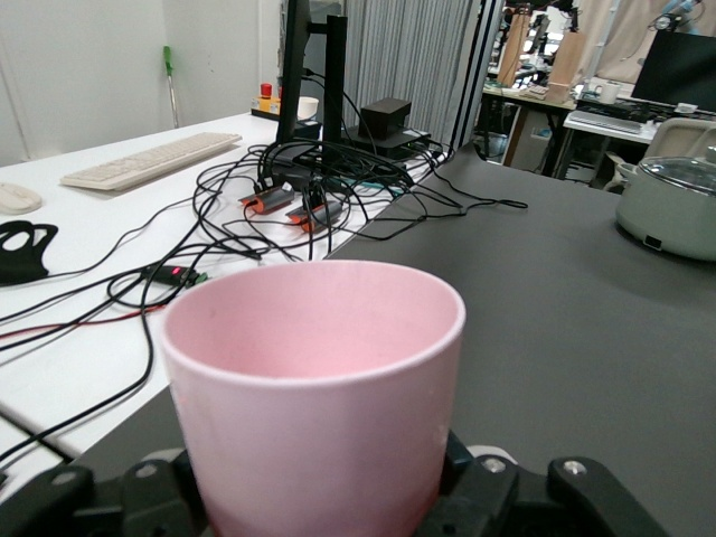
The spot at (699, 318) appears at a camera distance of 663 mm.
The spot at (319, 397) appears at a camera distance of 77 mm.
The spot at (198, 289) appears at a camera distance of 115 mm.
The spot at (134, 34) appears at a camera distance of 2077 mm.
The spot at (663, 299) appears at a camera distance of 698 mm.
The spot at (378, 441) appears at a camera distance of 84 mm.
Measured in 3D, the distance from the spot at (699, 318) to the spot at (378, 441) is 778 mm.
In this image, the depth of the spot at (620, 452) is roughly 429 mm.
